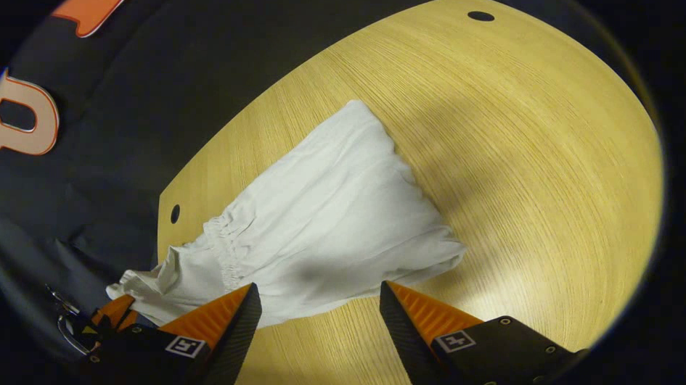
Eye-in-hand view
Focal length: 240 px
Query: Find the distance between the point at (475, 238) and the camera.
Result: Roughly 18.8 centimeters
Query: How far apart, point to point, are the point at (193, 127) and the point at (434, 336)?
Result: Roughly 55.4 centimeters
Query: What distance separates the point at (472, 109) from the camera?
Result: Roughly 22.2 centimeters
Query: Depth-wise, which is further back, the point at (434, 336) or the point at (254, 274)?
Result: The point at (254, 274)
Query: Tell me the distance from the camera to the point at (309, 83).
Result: Roughly 37.2 centimeters
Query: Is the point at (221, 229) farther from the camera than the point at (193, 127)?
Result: Nope
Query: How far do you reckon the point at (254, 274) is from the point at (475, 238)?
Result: Roughly 24.2 centimeters
